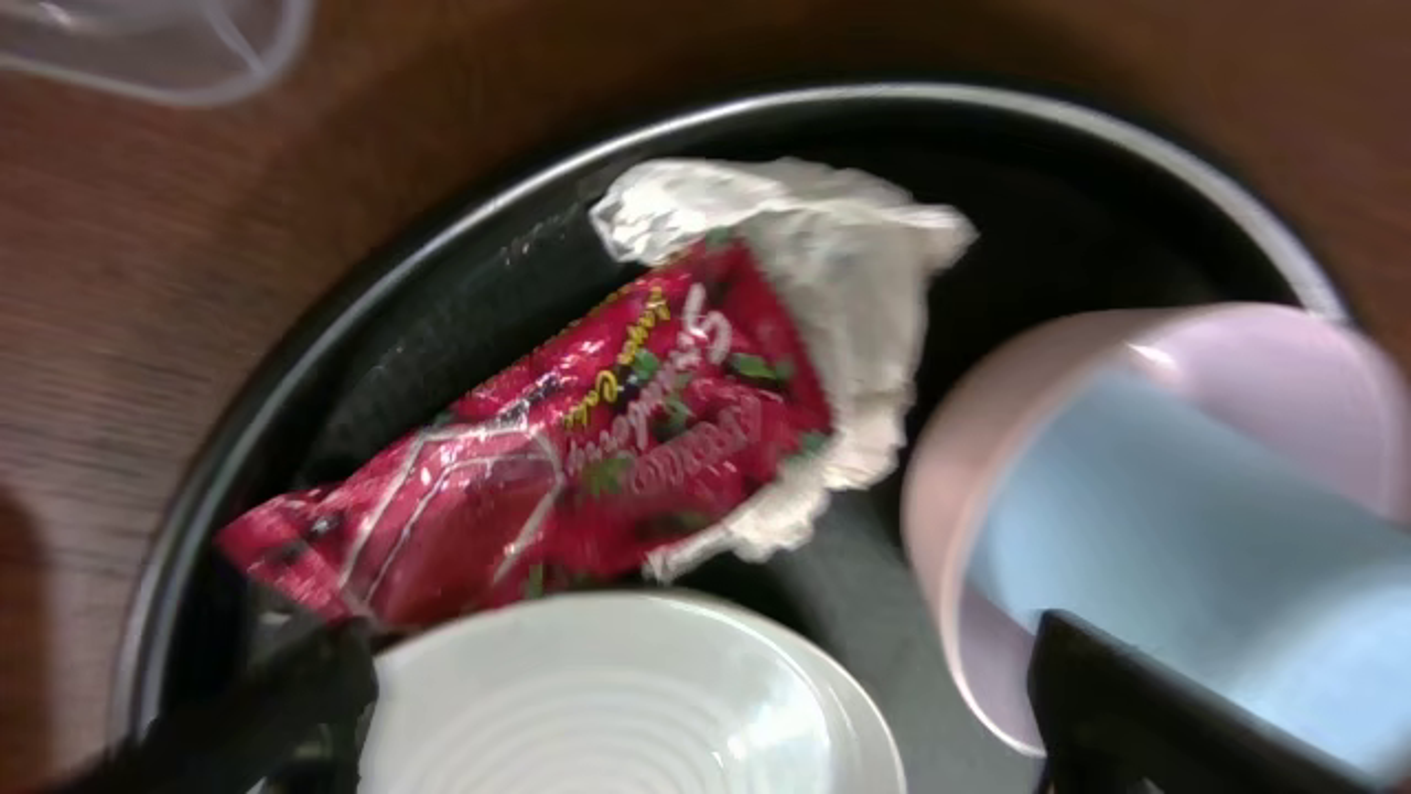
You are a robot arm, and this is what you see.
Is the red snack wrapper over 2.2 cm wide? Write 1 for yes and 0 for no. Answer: 1
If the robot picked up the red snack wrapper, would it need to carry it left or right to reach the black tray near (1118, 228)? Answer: Right
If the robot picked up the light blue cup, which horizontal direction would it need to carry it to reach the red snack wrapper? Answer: Left
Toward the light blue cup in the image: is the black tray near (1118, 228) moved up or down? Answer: Down
